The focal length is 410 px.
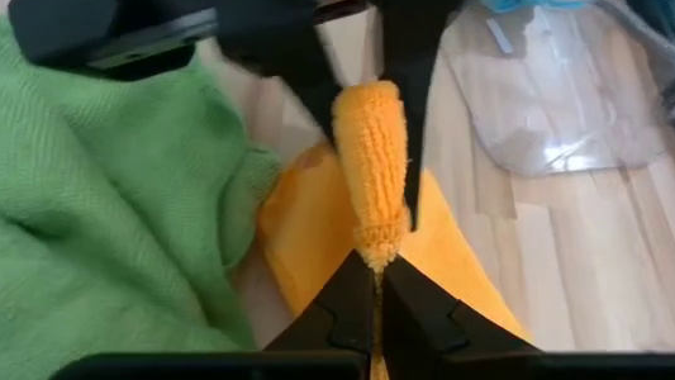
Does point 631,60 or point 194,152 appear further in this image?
point 631,60

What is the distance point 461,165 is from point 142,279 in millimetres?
176

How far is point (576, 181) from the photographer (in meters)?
0.255

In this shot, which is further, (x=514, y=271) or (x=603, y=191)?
(x=603, y=191)

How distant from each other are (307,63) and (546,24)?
11.44 inches

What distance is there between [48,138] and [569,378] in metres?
0.160

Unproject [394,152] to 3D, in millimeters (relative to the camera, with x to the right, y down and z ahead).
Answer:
(14, -9, 103)

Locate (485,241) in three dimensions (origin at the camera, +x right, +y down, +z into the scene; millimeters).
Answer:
(79, 27, 218)

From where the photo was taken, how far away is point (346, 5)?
0.434 feet

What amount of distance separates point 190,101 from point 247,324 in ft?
0.344

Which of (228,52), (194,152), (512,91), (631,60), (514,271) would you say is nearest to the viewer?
(228,52)

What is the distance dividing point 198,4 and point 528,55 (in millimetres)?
261

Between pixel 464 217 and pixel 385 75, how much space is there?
0.124m

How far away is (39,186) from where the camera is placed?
0.130 meters

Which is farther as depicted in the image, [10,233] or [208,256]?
[208,256]

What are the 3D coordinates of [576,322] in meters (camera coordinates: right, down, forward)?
(0.124, 0.068, 0.209)

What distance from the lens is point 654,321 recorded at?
0.221m

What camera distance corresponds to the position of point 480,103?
0.266 m

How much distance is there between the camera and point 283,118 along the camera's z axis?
8.72 inches

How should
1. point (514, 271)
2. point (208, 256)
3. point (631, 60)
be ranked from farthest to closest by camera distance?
1. point (631, 60)
2. point (514, 271)
3. point (208, 256)

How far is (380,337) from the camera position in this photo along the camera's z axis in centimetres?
9.1

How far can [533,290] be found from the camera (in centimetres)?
21.1

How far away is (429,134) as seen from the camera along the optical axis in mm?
243
